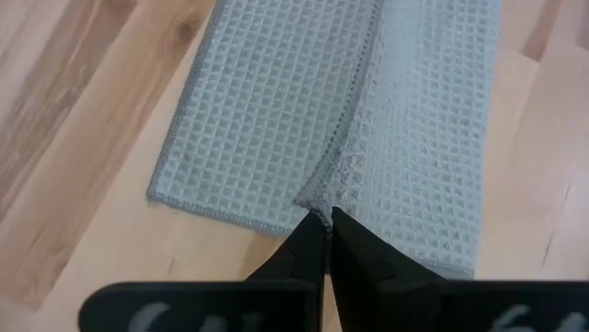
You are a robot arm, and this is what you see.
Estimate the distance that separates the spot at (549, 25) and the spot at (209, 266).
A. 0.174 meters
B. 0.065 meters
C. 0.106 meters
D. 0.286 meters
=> D
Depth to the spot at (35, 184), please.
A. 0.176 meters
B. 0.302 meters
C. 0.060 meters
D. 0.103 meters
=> A
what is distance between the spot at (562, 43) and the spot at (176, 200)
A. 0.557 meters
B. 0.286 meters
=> B
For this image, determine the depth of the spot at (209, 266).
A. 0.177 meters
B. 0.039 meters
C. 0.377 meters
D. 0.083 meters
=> A
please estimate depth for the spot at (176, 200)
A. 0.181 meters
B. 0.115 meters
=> A
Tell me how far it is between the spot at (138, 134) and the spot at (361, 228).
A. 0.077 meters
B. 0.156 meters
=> B
